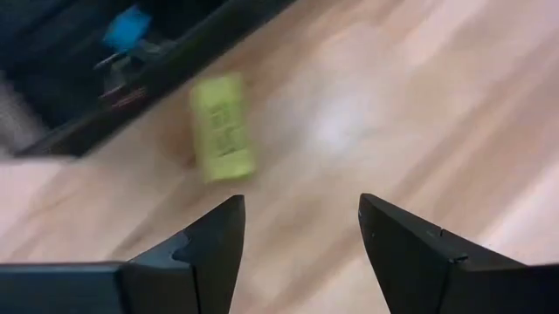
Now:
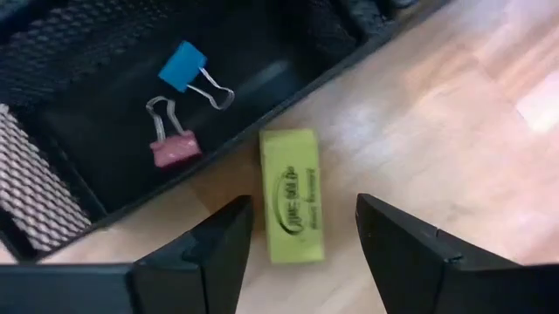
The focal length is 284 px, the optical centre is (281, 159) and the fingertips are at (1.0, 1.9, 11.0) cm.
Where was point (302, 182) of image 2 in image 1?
[227, 115]
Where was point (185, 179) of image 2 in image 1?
[133, 122]
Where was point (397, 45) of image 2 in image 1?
[294, 8]
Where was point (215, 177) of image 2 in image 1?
[157, 120]
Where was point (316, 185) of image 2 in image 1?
[238, 116]
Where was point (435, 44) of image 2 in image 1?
[324, 5]
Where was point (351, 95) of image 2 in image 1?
[263, 48]
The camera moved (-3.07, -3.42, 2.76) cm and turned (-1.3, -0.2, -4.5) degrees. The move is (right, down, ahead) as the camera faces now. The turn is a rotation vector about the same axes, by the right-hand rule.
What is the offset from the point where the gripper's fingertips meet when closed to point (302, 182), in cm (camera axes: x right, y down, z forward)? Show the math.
Match in image 1: (227, 115)
Lens distortion: small
Corrected for the turn = (227, 115) rotated by (1.3, 0.2, 4.5) degrees = (232, 104)
Disparity in y = 104 - 182 = -78 px
Pixels from centre = 104 - 159 = -55 px
Depth = (focal length * move down - pixels from centre * move ahead) / disparity = (284 * (-3.42) - (-55) * 2.76) / (-78) = (-971.28 - (-151.8)) / (-78) = -819.48 / (-78) = 10.5 cm
Right of the camera = (x - centre x) * depth / focal length = (302 - 281) * 10.5 / 284 = 0.8 cm
Down from the camera = (y - centre y) * depth / focal length = (182 - 159) * 10.5 / 284 = 0.9 cm
Offset = (right, down, depth) - fingertips = (0.8, 0.9, 10.5) - (1.0, 1.9, 11.0) = (-0.2, -1.0, -0.5) cm
If I closed now, would that point be between the fingertips? maybe
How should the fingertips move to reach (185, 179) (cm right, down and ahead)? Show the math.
Match in image 1: (133, 122)
Lens distortion: small
Corrected for the turn = (133, 122) rotated by (1.3, 0.2, 4.5) degrees = (137, 104)
Disparity in y = 104 - 179 = -75 px
Pixels from centre = 104 - 159 = -55 px
Depth = (focal length * move down - pixels from centre * move ahead) / disparity = (284 * (-3.42) - (-55) * 2.76) / (-75) = (-971.28 - (-151.8)) / (-75) = -819.48 / (-75) = 10.9 cm
Right of the camera = (x - centre x) * depth / focal length = (185 - 281) * 10.9 / 284 = -3.7 cm
Down from the camera = (y - centre y) * depth / focal length = (179 - 159) * 10.9 / 284 = 0.8 cm
Offset = (right, down, depth) - fingertips = (-3.7, 0.8, 10.9) - (1.0, 1.9, 11.0) = (-4.7, -1.1, -0.1) cm
If I closed now, would that point be between the fingertips? maybe
